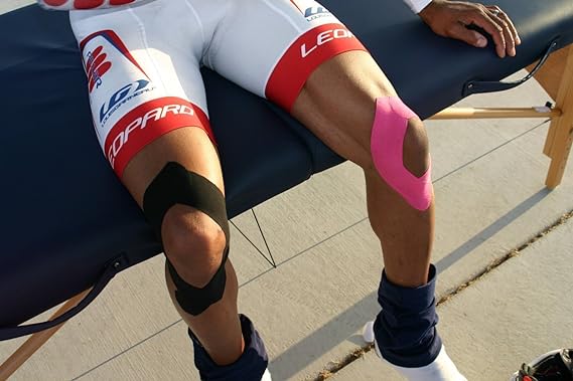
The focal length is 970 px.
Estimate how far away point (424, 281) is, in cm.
158.5
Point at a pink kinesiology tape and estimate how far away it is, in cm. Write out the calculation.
Position in the image: (394, 150)
Edge pixels: (379, 98), (416, 208)
Span in pixels = √((416 - 379)² + (208 - 98)²) = 116 px
Actual span ≈ 18.0 cm
Distance = focal length × actual span / span in pixels = 970 × 18.0 / 116 = 150.5 cm
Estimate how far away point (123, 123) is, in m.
1.476
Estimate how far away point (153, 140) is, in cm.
144.8
